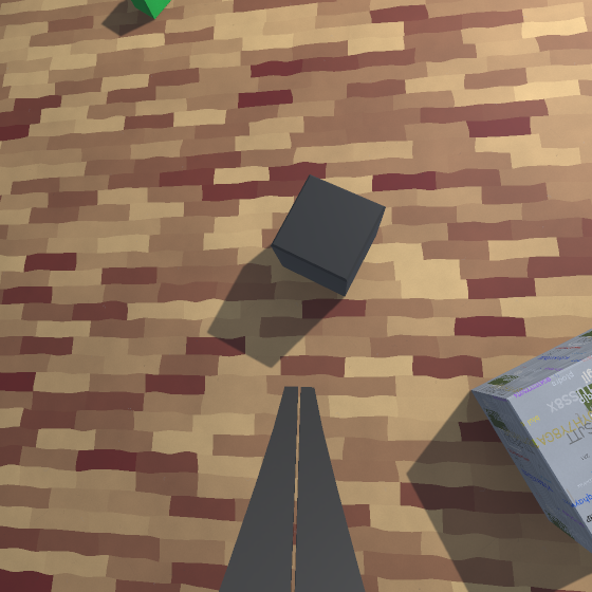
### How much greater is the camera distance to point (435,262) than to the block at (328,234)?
Estimated 4.1 cm.

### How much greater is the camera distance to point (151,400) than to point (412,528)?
Estimated 3.4 cm.

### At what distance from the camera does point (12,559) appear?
It's 24.2 cm away.

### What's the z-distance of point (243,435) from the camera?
Close to 23.8 cm.

